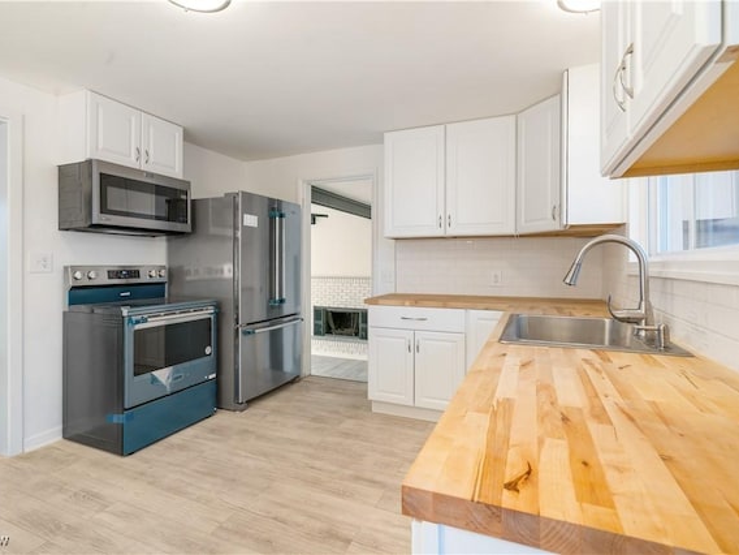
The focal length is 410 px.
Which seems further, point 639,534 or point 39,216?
point 39,216

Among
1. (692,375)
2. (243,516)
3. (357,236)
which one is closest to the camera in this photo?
(692,375)

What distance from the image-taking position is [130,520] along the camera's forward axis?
1.77 m

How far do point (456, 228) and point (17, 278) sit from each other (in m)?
2.93

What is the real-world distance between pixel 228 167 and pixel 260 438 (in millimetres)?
2715

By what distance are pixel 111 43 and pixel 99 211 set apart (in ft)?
3.15

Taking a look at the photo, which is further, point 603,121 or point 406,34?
point 406,34

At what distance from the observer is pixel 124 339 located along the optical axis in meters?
2.38

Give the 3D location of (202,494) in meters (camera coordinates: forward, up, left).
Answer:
(1.99, -1.08, 0.84)

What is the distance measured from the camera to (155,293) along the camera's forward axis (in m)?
3.24

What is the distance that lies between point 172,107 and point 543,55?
7.76 feet

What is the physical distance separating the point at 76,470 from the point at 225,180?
2787mm

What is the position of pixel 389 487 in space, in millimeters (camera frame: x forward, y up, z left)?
(2094, -1082, -101)

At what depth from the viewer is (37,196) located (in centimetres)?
244

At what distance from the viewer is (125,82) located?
2.39 meters

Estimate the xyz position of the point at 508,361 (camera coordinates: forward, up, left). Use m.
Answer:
(1.16, -0.24, -0.39)

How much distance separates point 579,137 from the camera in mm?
2412

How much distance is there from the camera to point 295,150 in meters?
3.93

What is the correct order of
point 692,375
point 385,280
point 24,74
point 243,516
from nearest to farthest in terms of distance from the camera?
point 692,375 < point 243,516 < point 24,74 < point 385,280

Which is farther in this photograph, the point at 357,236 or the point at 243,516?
the point at 357,236

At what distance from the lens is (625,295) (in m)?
2.23

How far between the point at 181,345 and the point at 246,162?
7.51 ft

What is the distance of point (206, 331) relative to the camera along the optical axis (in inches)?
119
